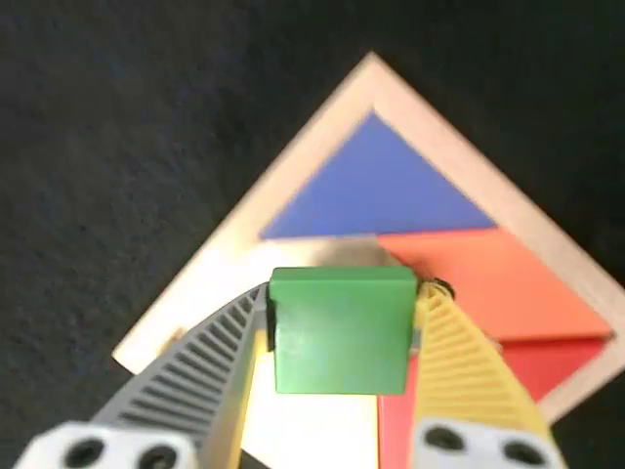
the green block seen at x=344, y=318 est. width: 3.5 cm
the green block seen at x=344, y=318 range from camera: 11.4 cm
